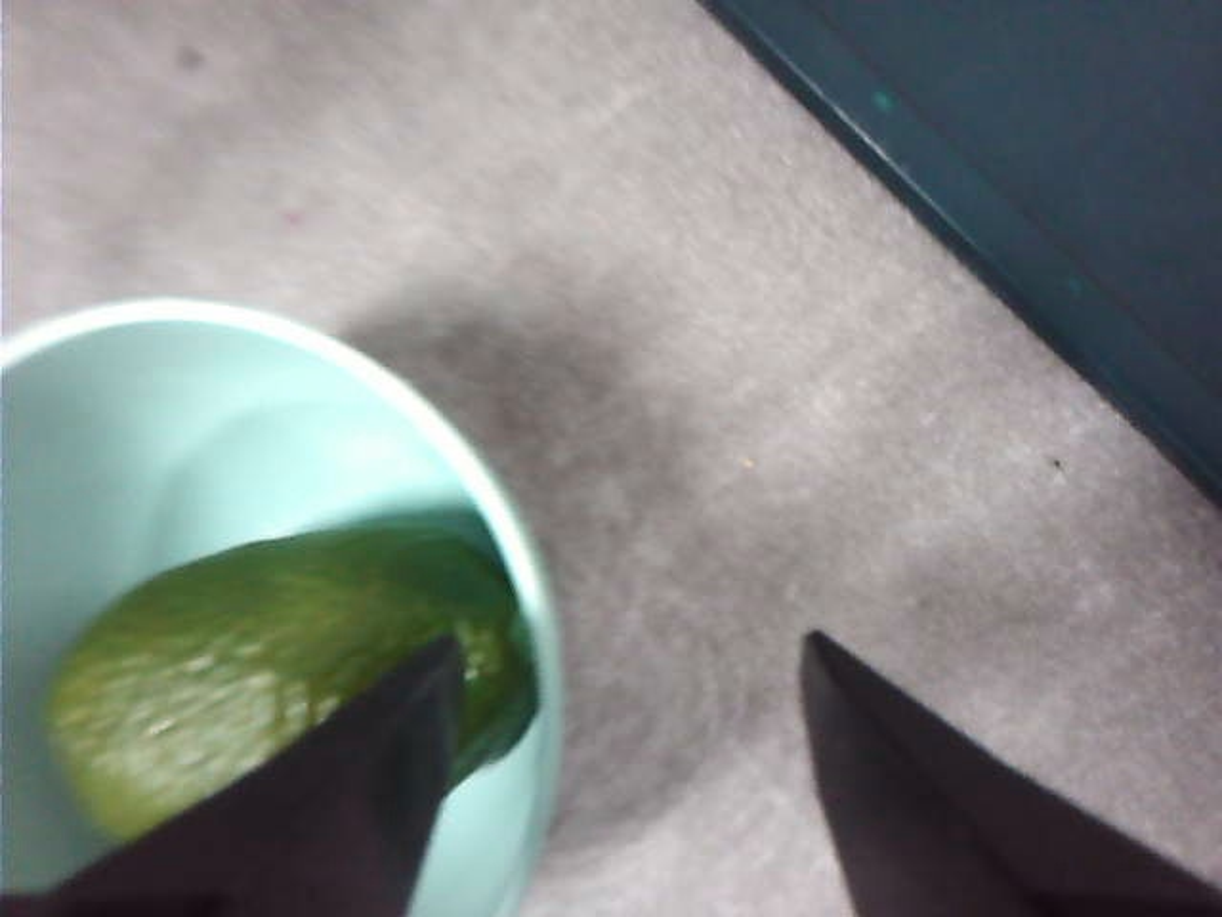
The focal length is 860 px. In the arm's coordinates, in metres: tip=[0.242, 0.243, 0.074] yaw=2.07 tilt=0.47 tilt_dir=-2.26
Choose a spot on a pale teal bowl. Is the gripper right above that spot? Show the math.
Pale teal bowl: pixel (180, 430)
Spot straight below the gripper: (674, 619)
Offset right in the picture ≈ -0.092 m
Offset up in the picture ≈ 0.036 m
Picture right, in the arm's axes = (cos(yaw), sin(yaw)) = (cos(2.07), sin(2.07)) = (-0.479, 0.878)
Picture up, in the arm's axes = (-sin(yaw), cos(yaw)) = (-0.878, -0.479)
Move = offset right × picture right + offset up × picture up = -0.092 × (-0.479, 0.878) + 0.036 × (-0.878, -0.479) = (0.012, -0.098) m
Goal = tip + move = (0.242, 0.243) + (0.012, -0.098) = (0.254, 0.145) m
Distance to move = √(0.012² + (-0.098)²) = 0.099 m
Lined up (within 0.02 m)? 0.099 ≥ 0.02, so no
